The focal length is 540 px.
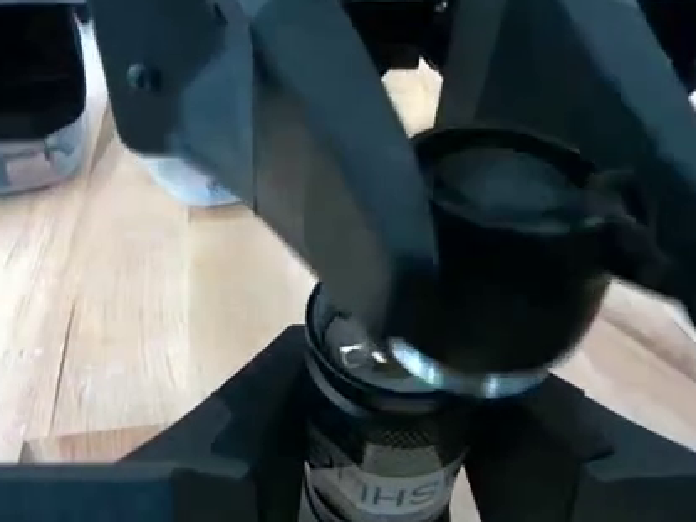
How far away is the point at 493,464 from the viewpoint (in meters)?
0.082

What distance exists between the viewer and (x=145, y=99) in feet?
0.295

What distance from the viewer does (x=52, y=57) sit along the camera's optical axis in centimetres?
10.3

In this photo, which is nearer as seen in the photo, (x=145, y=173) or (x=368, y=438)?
(x=368, y=438)

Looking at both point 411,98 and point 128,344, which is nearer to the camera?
point 128,344

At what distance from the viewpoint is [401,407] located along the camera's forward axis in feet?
0.233

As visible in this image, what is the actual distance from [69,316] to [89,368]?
0.025 m

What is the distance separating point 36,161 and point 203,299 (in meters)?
0.102

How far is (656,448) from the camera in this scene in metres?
0.062

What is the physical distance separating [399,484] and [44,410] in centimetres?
12.3

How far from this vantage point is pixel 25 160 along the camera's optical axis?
221 mm

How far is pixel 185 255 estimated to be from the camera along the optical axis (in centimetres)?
21.1

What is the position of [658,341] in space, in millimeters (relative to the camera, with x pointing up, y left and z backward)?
(-29, -113, -202)

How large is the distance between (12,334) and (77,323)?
0.066 feet

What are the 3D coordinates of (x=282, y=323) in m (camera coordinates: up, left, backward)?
(-0.022, 0.023, -0.190)

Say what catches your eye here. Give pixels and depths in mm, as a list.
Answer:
- cylindrical flashlight (376, 448): 76 mm

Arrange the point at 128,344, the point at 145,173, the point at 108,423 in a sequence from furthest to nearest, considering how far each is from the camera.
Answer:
the point at 145,173
the point at 128,344
the point at 108,423

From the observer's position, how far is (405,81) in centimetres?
35.3
